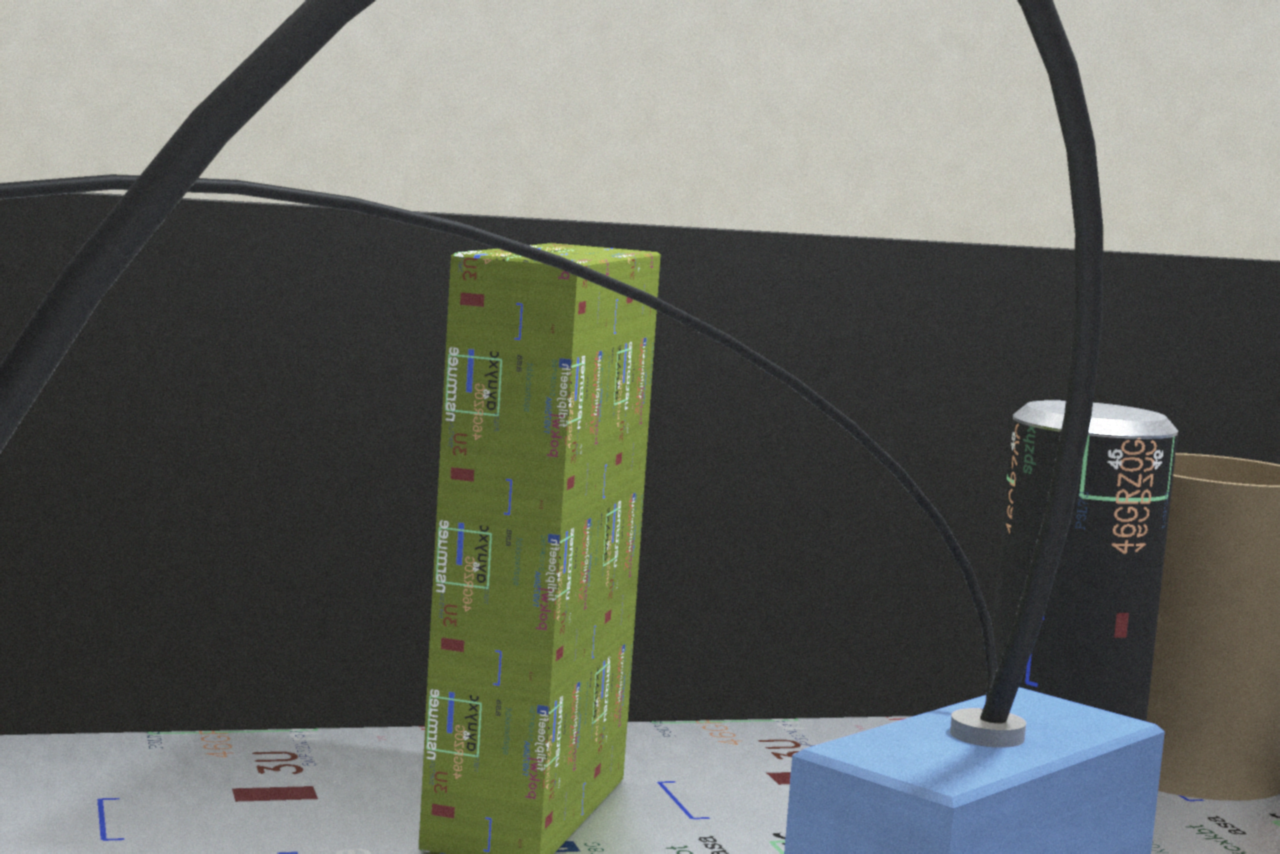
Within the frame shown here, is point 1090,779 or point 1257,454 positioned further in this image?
point 1257,454

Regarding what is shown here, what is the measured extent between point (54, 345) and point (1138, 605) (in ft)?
1.385

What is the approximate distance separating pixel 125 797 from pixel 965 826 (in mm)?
266

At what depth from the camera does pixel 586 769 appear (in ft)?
2.006

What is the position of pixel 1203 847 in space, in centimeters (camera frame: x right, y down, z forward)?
(18.1, 13.5, 63.3)

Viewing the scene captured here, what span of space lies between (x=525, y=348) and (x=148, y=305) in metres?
0.497

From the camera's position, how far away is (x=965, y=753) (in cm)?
53.3

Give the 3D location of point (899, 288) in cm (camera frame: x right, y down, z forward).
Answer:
(14.7, -7.8, 111.8)

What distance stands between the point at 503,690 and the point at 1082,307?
196 mm

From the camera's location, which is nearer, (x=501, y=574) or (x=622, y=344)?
(x=501, y=574)

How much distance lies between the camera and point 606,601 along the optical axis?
61.4 cm

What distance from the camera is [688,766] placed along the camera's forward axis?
679 millimetres

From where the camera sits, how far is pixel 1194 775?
0.682 metres

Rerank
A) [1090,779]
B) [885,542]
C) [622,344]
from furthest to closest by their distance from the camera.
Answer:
[885,542]
[622,344]
[1090,779]

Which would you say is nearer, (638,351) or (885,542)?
(638,351)

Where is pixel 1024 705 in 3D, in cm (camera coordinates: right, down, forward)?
(11.4, 8.2, 58.4)

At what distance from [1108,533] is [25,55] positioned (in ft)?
7.641

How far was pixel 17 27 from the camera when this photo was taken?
2661mm

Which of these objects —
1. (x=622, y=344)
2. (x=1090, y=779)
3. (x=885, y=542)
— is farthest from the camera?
(x=885, y=542)

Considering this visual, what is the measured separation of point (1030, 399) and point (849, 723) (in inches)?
17.84

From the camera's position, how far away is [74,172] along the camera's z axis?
107.40 inches

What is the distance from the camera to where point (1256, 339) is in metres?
1.190

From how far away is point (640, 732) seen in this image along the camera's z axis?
2.344 feet
